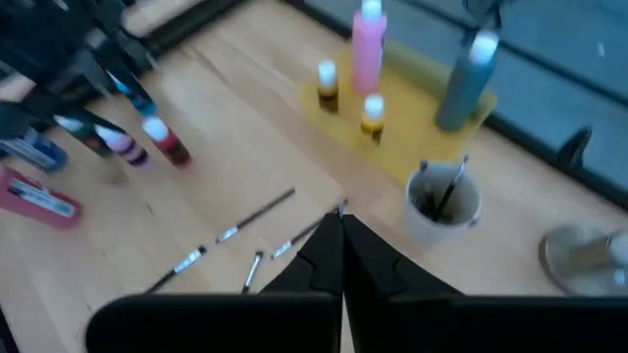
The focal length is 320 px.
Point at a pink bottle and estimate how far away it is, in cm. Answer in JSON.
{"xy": [369, 19], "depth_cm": 44.9}
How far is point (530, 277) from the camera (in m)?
0.412
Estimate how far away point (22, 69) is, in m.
0.309
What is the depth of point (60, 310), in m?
0.441
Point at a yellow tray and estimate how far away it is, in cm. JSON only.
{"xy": [413, 83], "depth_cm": 57.4}
